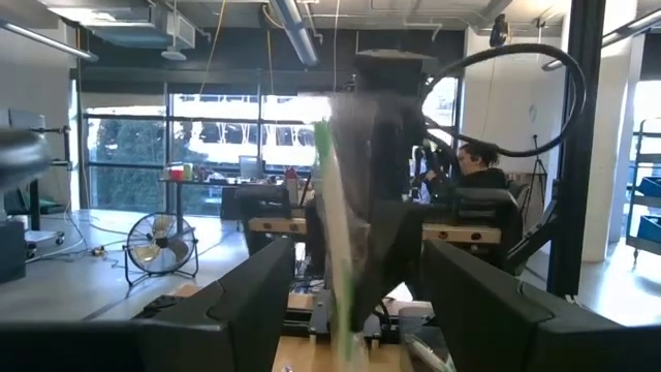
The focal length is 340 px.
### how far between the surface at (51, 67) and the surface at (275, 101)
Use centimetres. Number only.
292

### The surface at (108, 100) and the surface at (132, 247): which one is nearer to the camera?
surface at (132, 247)

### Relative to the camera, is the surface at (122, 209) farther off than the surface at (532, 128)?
yes

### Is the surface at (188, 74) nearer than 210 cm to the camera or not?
no

